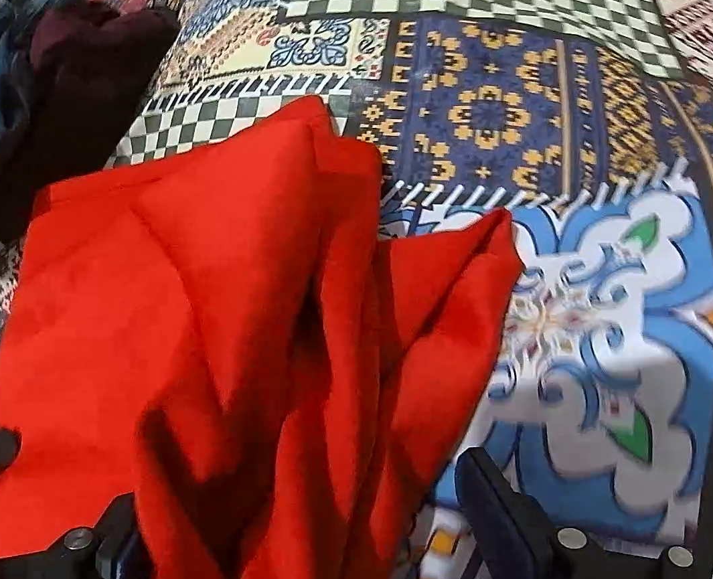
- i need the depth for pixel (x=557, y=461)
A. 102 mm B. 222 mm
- A
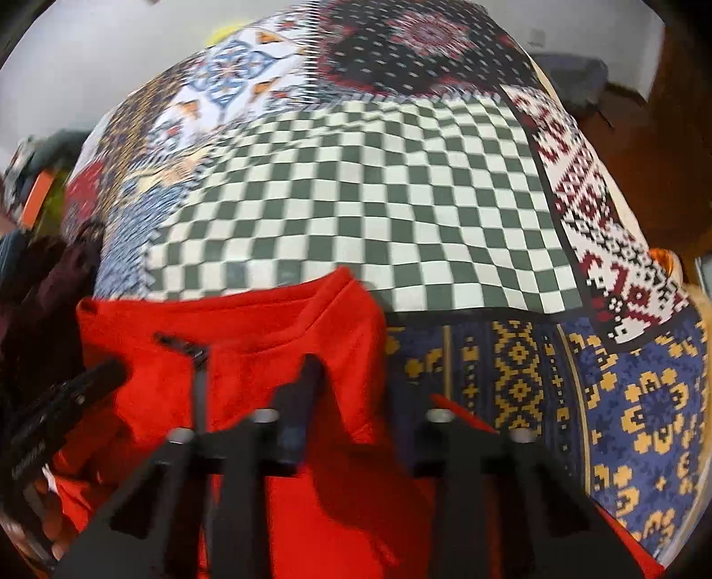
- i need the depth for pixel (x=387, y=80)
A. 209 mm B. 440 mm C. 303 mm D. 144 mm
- A
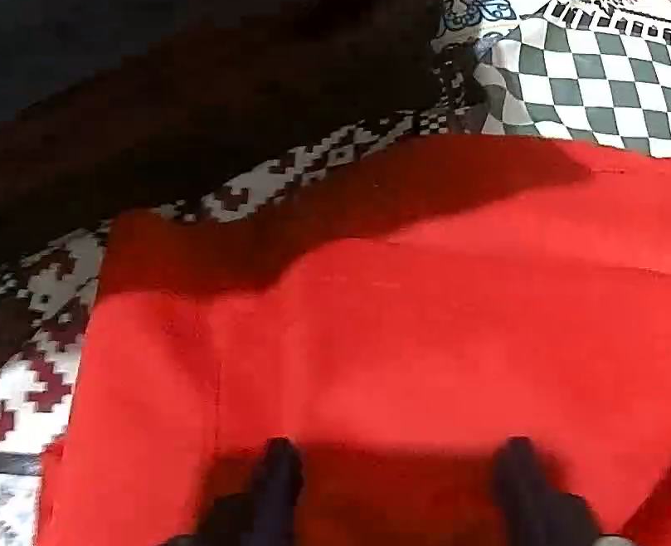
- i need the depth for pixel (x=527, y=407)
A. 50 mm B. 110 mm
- B
